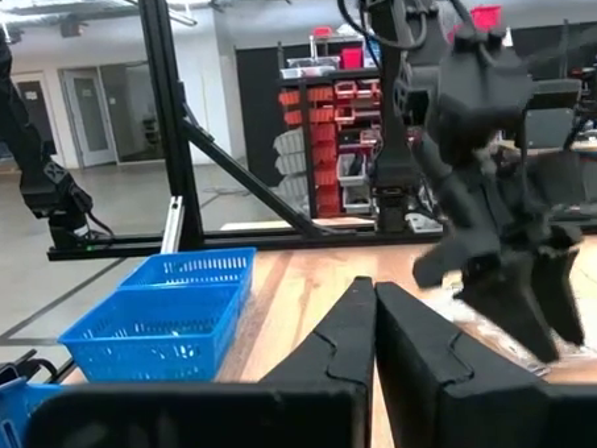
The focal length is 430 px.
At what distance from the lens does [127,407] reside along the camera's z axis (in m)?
0.036

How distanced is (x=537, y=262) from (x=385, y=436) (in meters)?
0.183

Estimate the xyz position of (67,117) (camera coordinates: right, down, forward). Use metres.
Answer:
(-2.620, -1.213, 5.030)

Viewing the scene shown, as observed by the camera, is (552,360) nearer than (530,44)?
Yes

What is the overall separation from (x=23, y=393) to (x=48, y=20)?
221.39 inches

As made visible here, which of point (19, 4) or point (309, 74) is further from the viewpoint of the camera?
point (19, 4)

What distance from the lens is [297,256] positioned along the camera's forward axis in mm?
718

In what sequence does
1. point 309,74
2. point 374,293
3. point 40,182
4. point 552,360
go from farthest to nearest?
point 309,74, point 40,182, point 552,360, point 374,293

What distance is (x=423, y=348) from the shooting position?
66mm

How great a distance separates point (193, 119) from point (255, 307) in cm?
36.0

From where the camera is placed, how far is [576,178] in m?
0.286

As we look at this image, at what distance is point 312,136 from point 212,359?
2.431 metres

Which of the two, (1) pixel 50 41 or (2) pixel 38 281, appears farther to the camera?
(1) pixel 50 41

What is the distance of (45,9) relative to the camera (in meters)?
4.777

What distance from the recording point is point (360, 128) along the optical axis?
243.6cm

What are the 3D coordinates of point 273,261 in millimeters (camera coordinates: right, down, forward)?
(-39, 62, 709)

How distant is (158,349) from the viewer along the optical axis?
400 mm

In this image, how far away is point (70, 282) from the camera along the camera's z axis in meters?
3.124

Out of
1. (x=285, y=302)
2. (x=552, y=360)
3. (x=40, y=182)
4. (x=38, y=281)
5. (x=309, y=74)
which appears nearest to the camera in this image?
(x=552, y=360)

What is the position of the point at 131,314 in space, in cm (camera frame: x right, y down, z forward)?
(-19.5, 10.6, 51.6)

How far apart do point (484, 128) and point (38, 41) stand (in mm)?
5789

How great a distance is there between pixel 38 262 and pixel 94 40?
2.656m

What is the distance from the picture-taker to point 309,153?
273.7 cm
